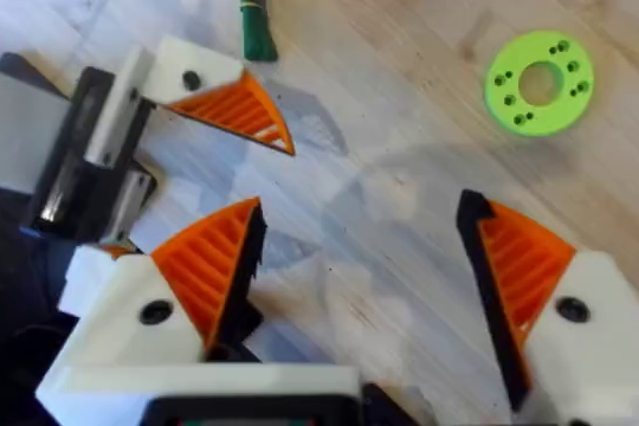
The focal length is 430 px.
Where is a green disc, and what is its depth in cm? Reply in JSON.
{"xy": [546, 47], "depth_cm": 37.4}
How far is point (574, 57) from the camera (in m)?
0.372
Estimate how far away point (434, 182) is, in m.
0.414
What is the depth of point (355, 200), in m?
0.425
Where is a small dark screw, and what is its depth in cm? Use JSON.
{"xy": [191, 78], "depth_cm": 25.4}
